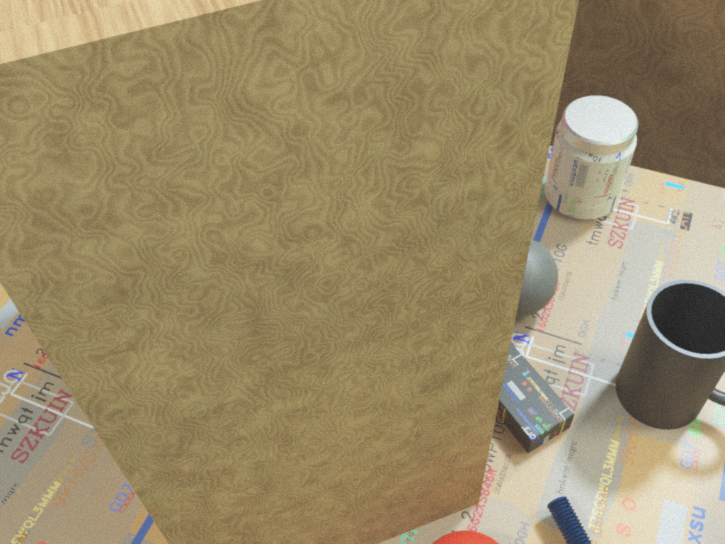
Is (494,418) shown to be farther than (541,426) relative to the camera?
No

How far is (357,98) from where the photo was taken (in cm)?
24.7

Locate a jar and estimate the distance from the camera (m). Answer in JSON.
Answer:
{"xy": [590, 156], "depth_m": 0.672}

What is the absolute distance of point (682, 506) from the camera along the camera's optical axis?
0.56m

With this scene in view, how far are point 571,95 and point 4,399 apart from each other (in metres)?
0.85

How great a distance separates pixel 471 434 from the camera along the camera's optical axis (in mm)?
473

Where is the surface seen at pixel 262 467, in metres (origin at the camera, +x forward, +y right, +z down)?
(0.405, -0.052, 0.100)

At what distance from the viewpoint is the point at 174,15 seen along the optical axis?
0.21m

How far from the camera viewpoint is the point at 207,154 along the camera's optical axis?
0.793 ft

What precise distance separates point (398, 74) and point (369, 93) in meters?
0.01

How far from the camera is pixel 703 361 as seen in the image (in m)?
0.52

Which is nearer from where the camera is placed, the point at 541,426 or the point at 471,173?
the point at 471,173

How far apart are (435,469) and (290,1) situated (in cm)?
34.8

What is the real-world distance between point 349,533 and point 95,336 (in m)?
0.29

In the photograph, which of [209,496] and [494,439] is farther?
[494,439]

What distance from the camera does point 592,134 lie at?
26.16 inches

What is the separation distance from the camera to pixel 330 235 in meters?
0.29

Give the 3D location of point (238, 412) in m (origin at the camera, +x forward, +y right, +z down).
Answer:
(0.358, -0.056, 0.064)
